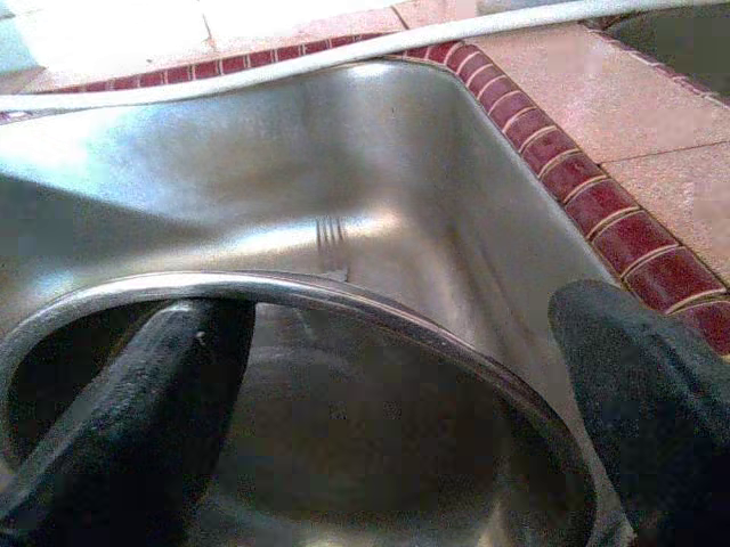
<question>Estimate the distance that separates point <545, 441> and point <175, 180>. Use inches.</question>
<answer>About 12.7 in</answer>
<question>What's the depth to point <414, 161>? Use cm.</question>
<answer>About 31.7 cm</answer>
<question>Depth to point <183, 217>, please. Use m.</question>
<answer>About 0.362 m</answer>
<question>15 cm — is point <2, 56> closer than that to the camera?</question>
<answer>No</answer>
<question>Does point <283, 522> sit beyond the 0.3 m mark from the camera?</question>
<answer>No</answer>
